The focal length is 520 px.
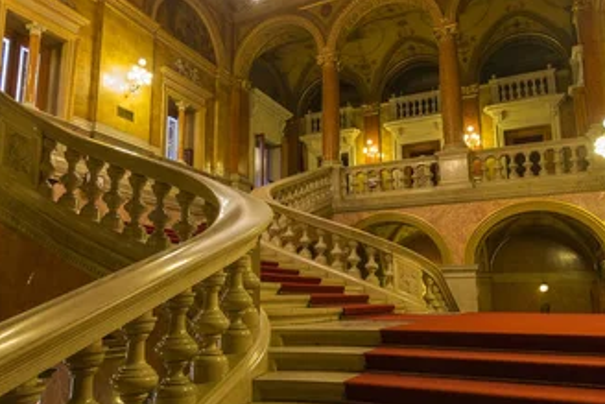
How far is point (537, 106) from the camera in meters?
14.4

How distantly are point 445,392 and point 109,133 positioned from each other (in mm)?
8200

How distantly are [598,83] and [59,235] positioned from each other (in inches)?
381

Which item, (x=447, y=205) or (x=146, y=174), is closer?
(x=146, y=174)

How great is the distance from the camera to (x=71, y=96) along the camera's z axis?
890cm

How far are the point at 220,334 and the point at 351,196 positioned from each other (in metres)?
8.36

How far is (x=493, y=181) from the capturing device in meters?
9.75

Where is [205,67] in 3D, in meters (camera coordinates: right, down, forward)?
(-2.35, -3.24, 12.41)

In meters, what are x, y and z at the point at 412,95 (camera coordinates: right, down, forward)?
(3.43, -3.36, 16.36)

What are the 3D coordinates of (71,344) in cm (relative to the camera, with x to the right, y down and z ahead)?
(-72, 44, 158)

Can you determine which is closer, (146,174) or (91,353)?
(91,353)

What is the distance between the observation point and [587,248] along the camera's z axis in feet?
41.5

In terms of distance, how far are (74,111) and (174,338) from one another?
780 centimetres

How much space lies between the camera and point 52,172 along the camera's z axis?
435 cm

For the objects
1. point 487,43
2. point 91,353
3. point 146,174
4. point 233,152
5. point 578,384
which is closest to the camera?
point 91,353

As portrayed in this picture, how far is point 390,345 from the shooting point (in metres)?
3.20

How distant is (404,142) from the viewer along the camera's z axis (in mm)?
16090

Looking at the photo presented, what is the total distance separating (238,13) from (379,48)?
4.90 metres

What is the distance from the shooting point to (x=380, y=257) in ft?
21.8

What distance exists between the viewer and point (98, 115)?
925 cm

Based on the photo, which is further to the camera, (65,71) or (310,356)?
(65,71)

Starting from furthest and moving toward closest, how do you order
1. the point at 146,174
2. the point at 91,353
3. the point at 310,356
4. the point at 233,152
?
1. the point at 233,152
2. the point at 146,174
3. the point at 310,356
4. the point at 91,353

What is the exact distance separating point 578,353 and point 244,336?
1.80 metres
